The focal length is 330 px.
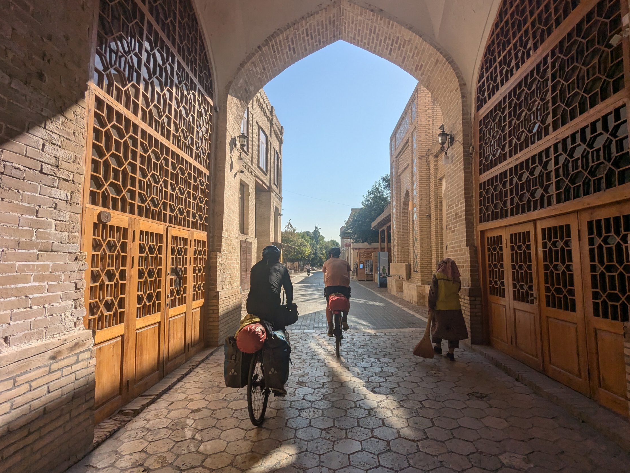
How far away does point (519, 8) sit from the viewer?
4543mm

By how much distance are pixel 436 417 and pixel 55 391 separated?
124 inches

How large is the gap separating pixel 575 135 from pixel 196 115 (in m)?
5.16

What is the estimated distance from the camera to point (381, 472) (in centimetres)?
230

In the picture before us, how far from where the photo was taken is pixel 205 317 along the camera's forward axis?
5.70m

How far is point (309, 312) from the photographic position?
33.3 feet

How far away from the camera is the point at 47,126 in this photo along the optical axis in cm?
243

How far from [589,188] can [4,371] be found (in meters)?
4.93

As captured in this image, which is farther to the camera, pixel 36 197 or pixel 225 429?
pixel 225 429

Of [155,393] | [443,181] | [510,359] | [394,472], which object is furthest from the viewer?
[443,181]

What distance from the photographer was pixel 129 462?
2.53 meters

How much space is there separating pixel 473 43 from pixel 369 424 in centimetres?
621

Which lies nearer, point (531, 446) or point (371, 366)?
point (531, 446)

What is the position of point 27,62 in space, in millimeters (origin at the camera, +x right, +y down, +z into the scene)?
(-1861, -1126, 2260)

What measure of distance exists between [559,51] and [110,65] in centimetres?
481

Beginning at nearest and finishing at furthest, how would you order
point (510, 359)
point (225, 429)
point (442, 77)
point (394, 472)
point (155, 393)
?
point (394, 472) < point (225, 429) < point (155, 393) < point (510, 359) < point (442, 77)

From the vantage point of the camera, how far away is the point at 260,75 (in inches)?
285

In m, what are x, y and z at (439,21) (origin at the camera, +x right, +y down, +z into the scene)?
(2.34, -4.01, 6.15)

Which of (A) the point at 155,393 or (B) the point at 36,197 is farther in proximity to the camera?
(A) the point at 155,393

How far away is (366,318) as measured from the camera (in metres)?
8.81

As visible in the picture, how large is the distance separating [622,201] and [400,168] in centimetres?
1310

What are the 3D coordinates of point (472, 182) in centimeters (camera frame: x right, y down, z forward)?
(281, -95, 575)

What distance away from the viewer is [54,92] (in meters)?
2.47
